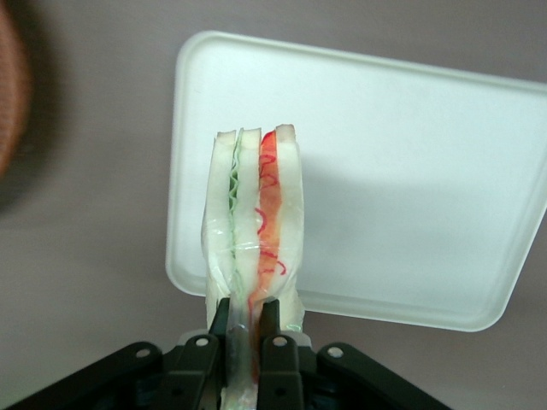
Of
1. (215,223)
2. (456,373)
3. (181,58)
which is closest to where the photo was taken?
(215,223)

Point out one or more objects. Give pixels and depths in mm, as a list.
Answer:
- tray (409,171): 335 mm
- sandwich (256,222): 163 mm

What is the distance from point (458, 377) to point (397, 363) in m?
0.082

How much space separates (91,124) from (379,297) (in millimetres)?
357

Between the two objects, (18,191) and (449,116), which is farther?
(18,191)

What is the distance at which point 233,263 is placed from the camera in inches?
6.04

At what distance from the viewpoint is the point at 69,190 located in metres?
0.346

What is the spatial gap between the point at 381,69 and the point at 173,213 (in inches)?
9.85

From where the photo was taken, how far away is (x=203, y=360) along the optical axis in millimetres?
107

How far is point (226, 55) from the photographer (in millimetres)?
305

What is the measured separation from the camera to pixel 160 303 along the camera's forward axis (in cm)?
38.6

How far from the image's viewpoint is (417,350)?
1.313 feet

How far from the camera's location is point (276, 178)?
0.179 meters

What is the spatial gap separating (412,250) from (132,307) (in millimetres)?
327

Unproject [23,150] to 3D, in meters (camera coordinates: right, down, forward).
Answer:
(-0.255, -0.059, 0.333)

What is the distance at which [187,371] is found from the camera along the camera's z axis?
0.096 metres

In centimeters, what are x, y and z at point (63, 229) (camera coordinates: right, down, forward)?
(-23.2, 2.2, 36.0)

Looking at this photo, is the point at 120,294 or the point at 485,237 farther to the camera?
the point at 120,294
